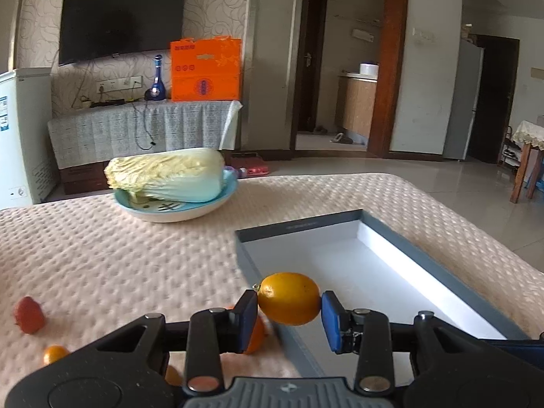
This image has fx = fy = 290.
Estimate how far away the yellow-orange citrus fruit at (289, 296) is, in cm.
15.9
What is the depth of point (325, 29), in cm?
292.6
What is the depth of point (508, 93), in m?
2.926
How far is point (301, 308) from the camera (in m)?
0.150
